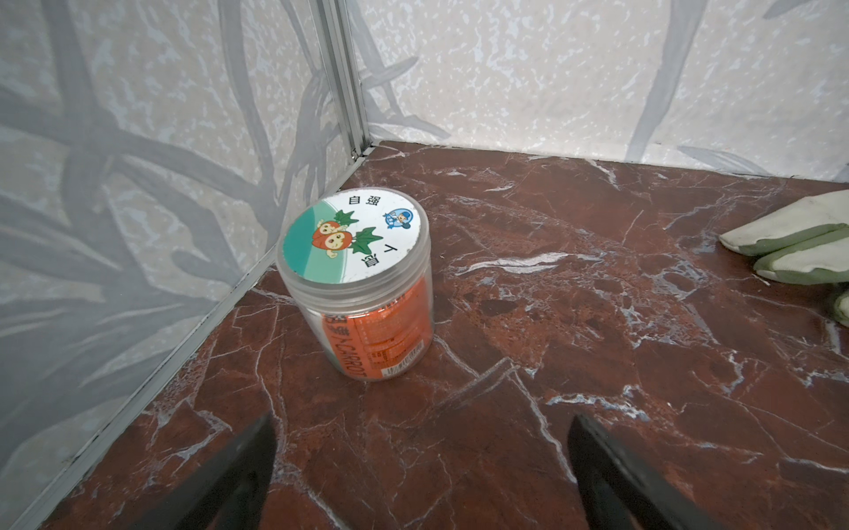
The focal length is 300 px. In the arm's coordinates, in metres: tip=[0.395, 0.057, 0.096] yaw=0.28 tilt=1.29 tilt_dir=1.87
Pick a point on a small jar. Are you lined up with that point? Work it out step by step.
Small jar: pixel (355, 247)
Where the gripper would land if it went straight down: (432, 501)
Offset right in the picture ≈ -0.033 m
Offset up in the picture ≈ 0.084 m
Picture right, in the arm's axes = (cos(yaw), sin(yaw)) = (cos(0.28), sin(0.28)) = (0.961, 0.276)
Picture up, in the arm's axes = (-sin(yaw), cos(yaw)) = (-0.276, 0.961)
Move = offset right * picture right + offset up * picture up = -0.033 * (0.961, 0.276) + 0.084 * (-0.276, 0.961) = (-0.055, 0.072) m
New position = tip + move = (0.395, 0.057) + (-0.055, 0.072) = (0.340, 0.129) m
Length of the move = sqrt((-0.055)^2 + 0.072^2) = 0.091 m
Lined up (within 0.02 m)? 0.091 >= 0.02, so no
